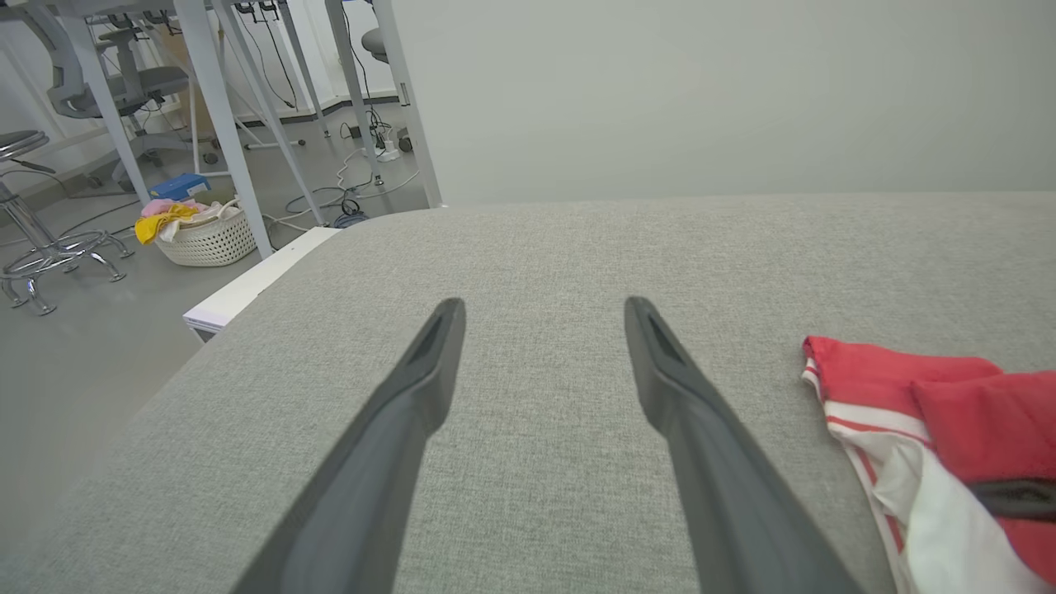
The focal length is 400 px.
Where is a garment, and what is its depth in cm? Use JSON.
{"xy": [148, 225], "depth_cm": 110.5}
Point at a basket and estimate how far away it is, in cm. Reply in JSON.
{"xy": [214, 242], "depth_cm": 116.7}
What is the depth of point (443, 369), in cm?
8.3
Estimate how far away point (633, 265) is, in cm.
31.0
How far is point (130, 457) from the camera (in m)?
0.240
